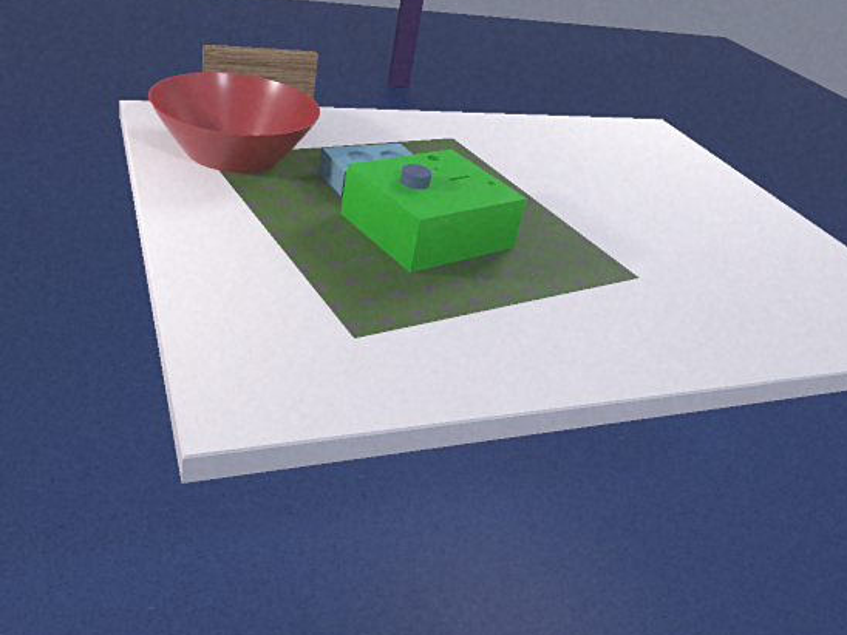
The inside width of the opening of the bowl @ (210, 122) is 208 mm.
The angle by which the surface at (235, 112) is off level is 55 deg.
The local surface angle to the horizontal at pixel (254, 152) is 57 deg.
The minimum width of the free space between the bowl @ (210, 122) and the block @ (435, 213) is 91 mm.
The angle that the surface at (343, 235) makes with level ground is 0 deg.
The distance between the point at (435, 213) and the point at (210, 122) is 406 mm.
